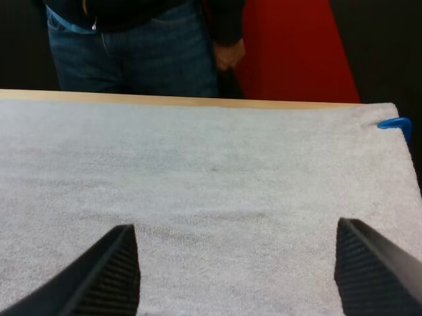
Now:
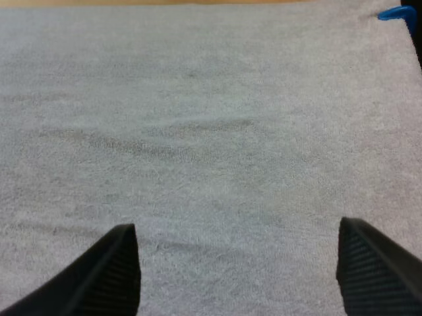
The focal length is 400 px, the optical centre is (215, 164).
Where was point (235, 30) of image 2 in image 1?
[252, 131]
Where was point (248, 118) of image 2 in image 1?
[263, 211]
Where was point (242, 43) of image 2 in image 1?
[259, 143]
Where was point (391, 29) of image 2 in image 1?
[390, 137]
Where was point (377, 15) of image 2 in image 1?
[377, 124]
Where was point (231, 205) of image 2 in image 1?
[247, 291]
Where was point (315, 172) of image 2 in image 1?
[322, 265]
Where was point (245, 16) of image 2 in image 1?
[261, 120]
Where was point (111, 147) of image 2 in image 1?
[142, 231]
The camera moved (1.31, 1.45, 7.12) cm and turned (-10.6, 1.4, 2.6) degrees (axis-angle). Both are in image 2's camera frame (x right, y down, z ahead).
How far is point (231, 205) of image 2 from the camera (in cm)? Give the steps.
In image 1: (247, 291)
Lens distortion: small
With the camera's turn undone = (247, 291) rotated by (10.6, -1.4, -2.6) degrees = (240, 212)
Parallax in x = 240 - 231 = 9 px, too small to triangulate
Estimated depth ≈ 39.6 cm
